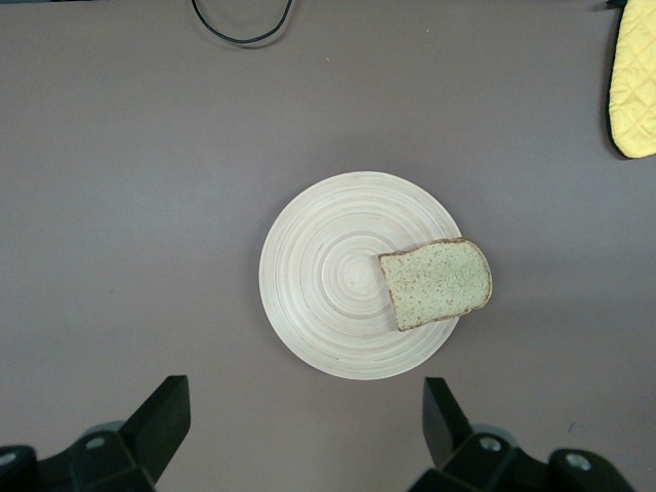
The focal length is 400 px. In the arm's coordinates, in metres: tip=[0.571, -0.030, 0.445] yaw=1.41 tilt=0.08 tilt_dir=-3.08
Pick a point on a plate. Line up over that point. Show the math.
Plate: at (324, 294)
Where the gripper would land: (330, 289)
Gap right in the picture ≈ -0.010 m
Gap up in the picture ≈ -0.009 m
Picture right, in the arm's axes = (cos(yaw), sin(yaw)) = (cos(1.41), sin(1.41)) = (0.160, 0.987)
Picture up, in the arm's axes = (-sin(yaw), cos(yaw)) = (-0.987, 0.160)
Move = gap right × picture right + gap up × picture up = -0.010 × (0.160, 0.987) + (-0.009) × (-0.987, 0.160) = (0.007, -0.011) m
Goal = tip + move = (0.571, -0.030) + (0.007, -0.011) = (0.578, -0.041) m
Distance to move = √(0.007² + (-0.011)²) = 0.013 m
Lined up already (within 0.02 m)? 0.013 < 0.02, so yes
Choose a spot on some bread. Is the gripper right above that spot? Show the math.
Bread: at (438, 281)
Where the gripper would land: (330, 289)
Gap right in the picture ≈ 0.152 m
Gap up in the picture ≈ 0.012 m
Picture right, in the arm's axes = (cos(yaw), sin(yaw)) = (cos(1.41), sin(1.41)) = (0.160, 0.987)
Picture up, in the arm's axes = (-sin(yaw), cos(yaw)) = (-0.987, 0.160)
Move = gap right × picture right + gap up × picture up = 0.152 × (0.160, 0.987) + 0.012 × (-0.987, 0.160) = (0.012, 0.152) m
Goal = tip + move = (0.571, -0.030) + (0.012, 0.152) = (0.583, 0.122) m
Distance to move = √(0.012² + 0.152²) = 0.152 m
Lined up (within 0.02 m)? 0.152 ≥ 0.02, so no
